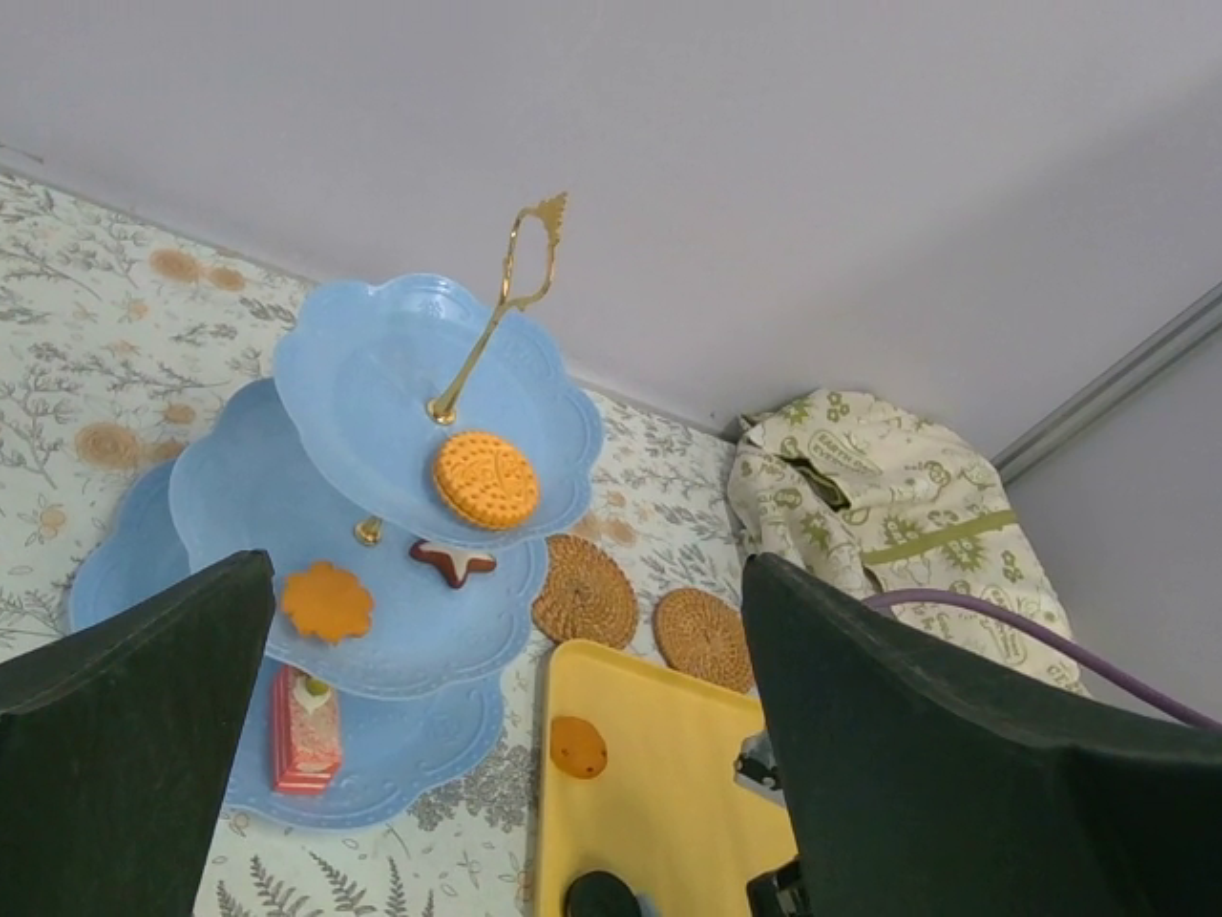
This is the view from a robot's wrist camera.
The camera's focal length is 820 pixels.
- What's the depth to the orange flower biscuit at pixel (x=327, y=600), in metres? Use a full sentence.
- From the lens, the orange flower biscuit at pixel (x=327, y=600) is about 0.386 m away.
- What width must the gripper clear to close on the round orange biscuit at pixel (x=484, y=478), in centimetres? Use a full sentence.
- A grasp on the round orange biscuit at pixel (x=484, y=478) requires a jaw opening of about 4.7 cm.
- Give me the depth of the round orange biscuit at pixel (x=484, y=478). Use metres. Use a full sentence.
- The round orange biscuit at pixel (x=484, y=478) has a depth from the camera of 0.349 m.
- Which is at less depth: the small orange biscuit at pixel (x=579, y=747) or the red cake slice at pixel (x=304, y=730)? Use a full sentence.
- Weighing the small orange biscuit at pixel (x=579, y=747) against the red cake slice at pixel (x=304, y=730) for camera distance, the nearer is the red cake slice.
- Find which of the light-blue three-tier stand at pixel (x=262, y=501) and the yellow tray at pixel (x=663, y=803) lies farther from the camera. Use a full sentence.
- In this photo, of the light-blue three-tier stand at pixel (x=262, y=501) and the yellow tray at pixel (x=663, y=803), the more distant one is the yellow tray.
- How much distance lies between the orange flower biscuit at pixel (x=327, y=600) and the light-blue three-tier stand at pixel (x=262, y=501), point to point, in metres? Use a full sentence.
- The estimated distance from the light-blue three-tier stand at pixel (x=262, y=501) to the orange flower biscuit at pixel (x=327, y=600) is 0.068 m.
